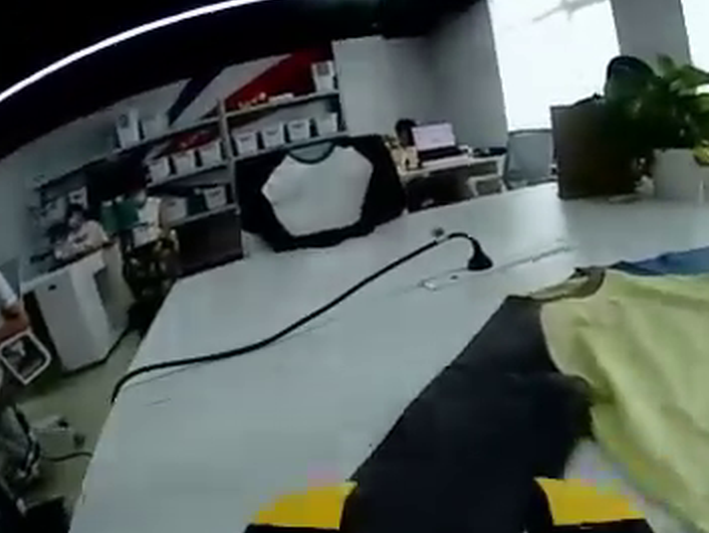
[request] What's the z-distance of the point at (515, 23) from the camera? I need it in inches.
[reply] 140.0
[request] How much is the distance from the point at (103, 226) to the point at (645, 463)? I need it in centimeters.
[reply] 437.0
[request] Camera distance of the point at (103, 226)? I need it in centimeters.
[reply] 360.5
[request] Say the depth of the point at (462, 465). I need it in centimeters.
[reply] 23.4
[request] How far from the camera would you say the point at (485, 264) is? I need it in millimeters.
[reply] 591
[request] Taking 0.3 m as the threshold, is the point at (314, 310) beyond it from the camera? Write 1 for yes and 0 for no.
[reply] 1
